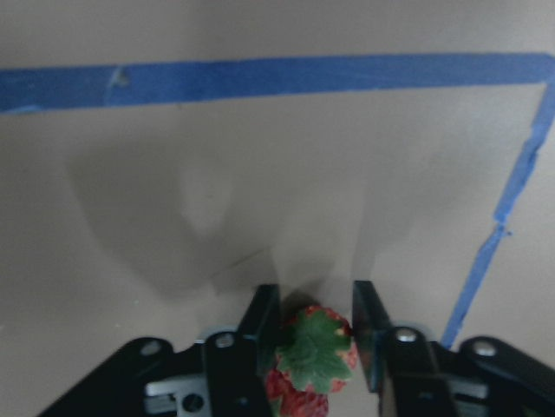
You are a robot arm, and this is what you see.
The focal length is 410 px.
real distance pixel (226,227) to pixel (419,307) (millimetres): 106
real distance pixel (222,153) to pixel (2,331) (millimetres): 88
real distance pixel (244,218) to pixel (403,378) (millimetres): 64
